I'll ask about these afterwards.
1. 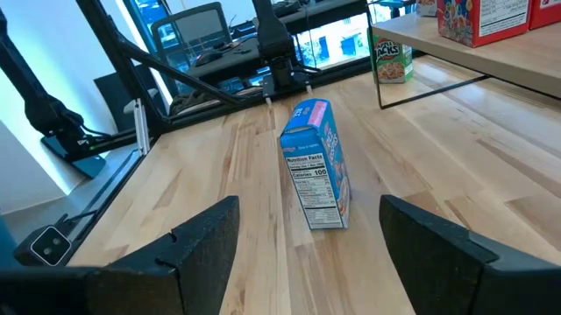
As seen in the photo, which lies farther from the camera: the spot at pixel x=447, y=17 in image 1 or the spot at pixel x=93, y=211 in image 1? spot at pixel x=93, y=211 in image 1
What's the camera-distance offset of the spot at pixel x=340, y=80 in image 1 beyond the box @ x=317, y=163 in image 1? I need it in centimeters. 46.3
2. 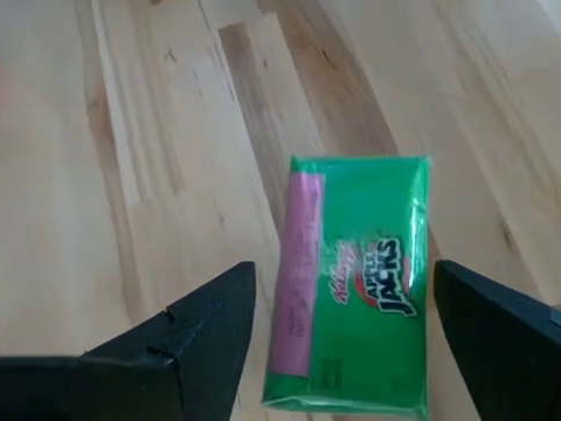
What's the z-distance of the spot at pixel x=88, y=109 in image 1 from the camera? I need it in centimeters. 329.1
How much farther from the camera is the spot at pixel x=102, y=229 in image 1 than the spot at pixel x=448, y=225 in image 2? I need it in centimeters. 23.1
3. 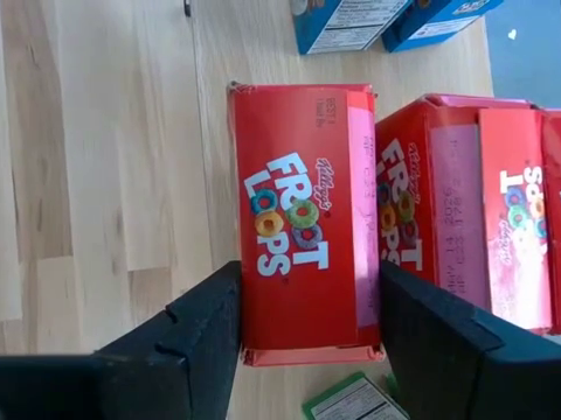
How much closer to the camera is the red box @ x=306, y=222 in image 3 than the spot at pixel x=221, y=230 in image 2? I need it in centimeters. 14.7
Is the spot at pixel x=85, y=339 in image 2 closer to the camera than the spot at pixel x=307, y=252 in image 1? Yes.
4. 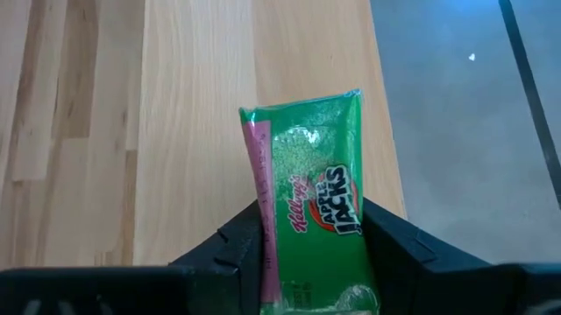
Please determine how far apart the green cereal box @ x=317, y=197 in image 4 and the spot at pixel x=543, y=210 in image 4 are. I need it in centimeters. 168.7
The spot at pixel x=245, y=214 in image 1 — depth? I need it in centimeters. 37.8
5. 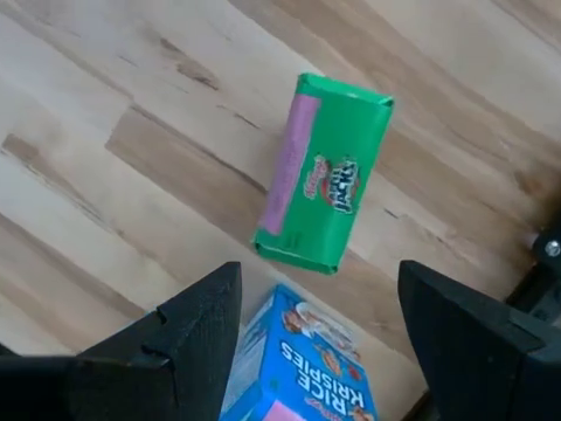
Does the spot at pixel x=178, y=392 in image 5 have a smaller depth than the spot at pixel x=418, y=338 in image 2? Yes.
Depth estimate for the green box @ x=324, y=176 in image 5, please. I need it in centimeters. 14.3
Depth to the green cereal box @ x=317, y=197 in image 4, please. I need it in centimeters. 8.0
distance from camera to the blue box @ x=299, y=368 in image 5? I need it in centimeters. 19.8
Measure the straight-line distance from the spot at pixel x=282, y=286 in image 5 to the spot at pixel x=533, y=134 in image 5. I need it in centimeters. 20.5
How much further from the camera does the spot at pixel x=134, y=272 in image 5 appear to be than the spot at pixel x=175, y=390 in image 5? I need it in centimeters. 22.9
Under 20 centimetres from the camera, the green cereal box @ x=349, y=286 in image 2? Yes.
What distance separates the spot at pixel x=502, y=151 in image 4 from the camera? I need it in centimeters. 133.1
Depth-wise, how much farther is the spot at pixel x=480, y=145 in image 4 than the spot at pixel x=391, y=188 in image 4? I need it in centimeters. 111.5
